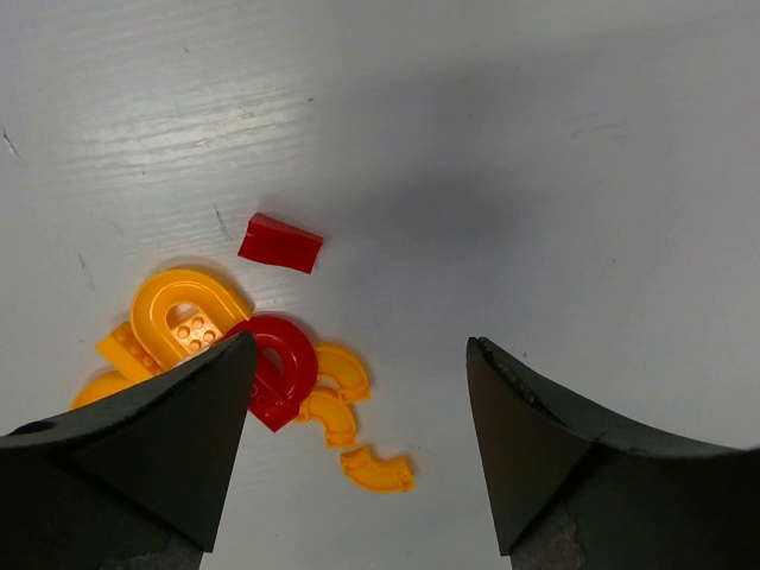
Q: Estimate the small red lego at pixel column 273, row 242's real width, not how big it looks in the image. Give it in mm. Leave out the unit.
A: 18
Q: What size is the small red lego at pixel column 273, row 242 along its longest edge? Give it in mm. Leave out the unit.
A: 32
